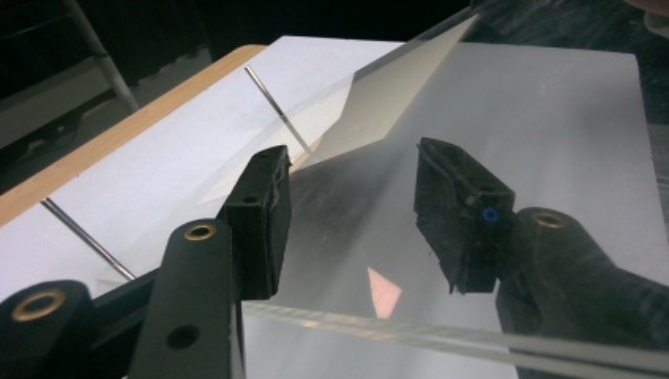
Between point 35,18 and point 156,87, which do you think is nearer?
point 35,18

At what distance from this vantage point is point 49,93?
142.8 centimetres

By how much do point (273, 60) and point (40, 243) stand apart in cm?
38.4

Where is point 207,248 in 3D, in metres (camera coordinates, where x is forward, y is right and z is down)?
(0.074, -0.028, 0.013)

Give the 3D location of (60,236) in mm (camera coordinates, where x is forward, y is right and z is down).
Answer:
(296, -239, 40)

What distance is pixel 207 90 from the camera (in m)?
0.485

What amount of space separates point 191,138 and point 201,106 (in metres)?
0.077

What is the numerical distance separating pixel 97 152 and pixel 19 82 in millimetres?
1570

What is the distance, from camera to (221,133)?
392 mm

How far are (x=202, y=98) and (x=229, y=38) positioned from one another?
3.504ft

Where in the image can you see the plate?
(347,237)

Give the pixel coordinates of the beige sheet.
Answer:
(387,95)

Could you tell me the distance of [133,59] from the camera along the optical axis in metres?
2.046

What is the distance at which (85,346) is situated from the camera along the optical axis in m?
0.061

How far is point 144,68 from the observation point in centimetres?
214.5

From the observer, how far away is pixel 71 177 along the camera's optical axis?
397mm

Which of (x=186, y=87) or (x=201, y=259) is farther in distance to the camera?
(x=186, y=87)

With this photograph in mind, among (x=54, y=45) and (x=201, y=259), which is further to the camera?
(x=54, y=45)

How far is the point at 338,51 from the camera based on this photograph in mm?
535
